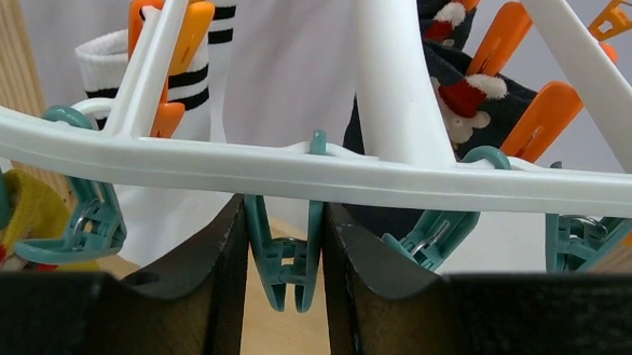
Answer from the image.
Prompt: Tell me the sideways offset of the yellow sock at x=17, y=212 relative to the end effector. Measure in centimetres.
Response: 10.9 centimetres to the left or so.

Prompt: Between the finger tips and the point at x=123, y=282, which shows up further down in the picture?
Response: In the picture, the point at x=123, y=282 appears further down.

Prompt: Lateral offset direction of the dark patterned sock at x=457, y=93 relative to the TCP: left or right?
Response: For the dark patterned sock at x=457, y=93, it's right.

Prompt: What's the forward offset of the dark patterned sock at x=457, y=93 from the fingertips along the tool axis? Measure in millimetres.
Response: 99 millimetres forward.

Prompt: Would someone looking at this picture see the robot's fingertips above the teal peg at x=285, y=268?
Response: Yes.

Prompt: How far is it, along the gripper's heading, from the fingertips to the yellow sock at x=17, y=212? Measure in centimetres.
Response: Around 0.8 centimetres forward.

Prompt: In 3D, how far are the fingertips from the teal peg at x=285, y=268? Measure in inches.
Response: I'd put it at 1.0 inches.

